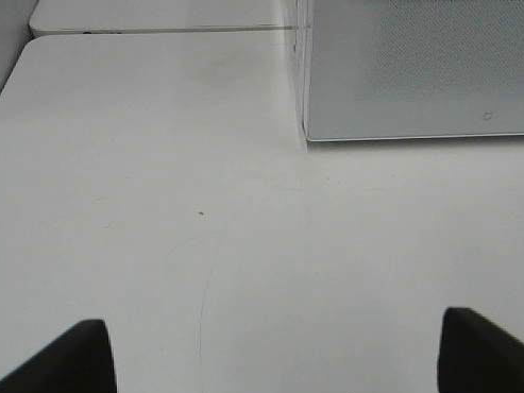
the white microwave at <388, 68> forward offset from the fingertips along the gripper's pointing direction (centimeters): 38
